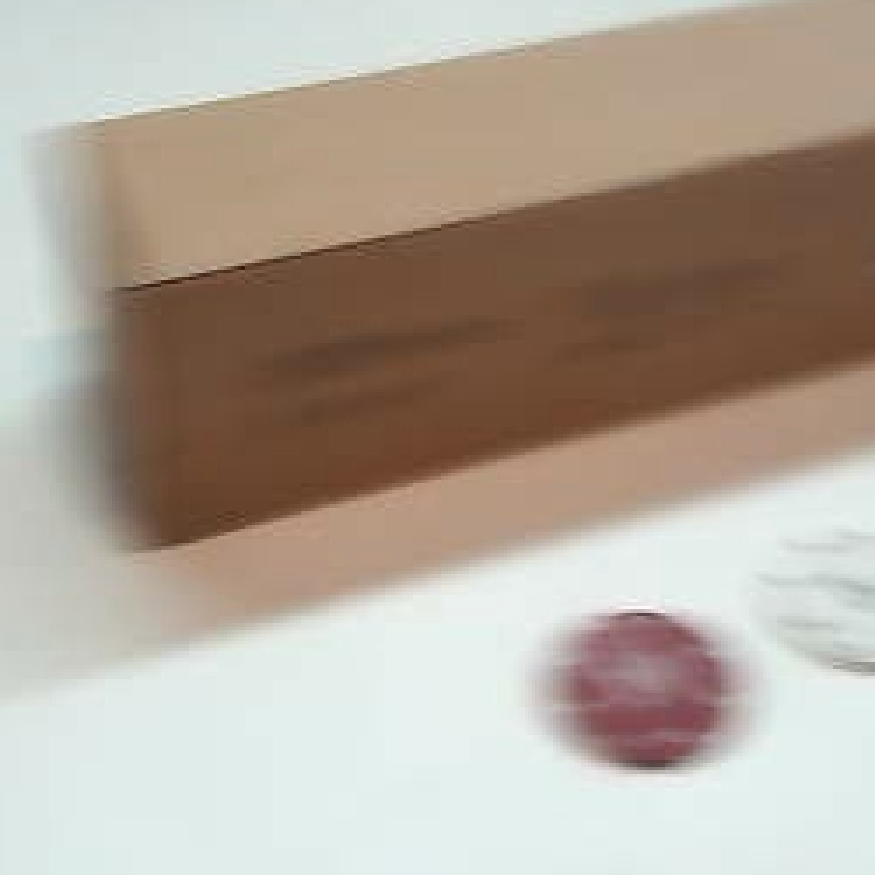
the dark red chip at (645, 677) breadth (mm) = 33
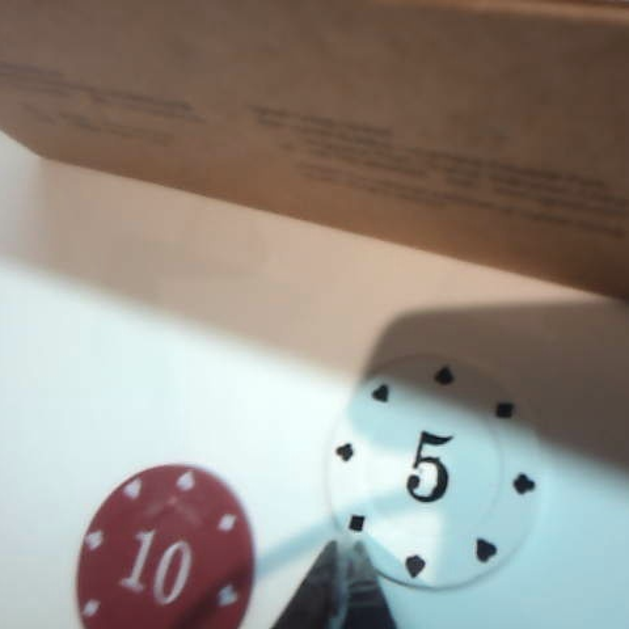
the white chip at (437, 464) breadth (mm) = 38
